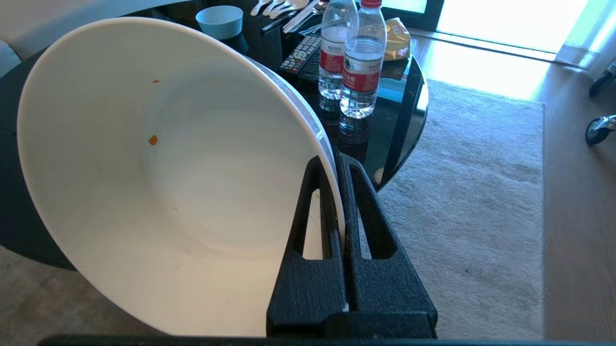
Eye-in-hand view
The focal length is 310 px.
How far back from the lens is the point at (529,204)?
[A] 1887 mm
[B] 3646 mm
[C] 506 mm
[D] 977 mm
[D]

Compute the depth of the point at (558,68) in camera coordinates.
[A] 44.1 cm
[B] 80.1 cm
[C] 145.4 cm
[C]

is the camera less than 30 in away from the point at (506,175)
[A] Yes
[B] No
[B]

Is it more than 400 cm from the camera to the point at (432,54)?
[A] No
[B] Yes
[A]

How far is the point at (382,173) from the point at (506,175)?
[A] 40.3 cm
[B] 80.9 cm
[B]

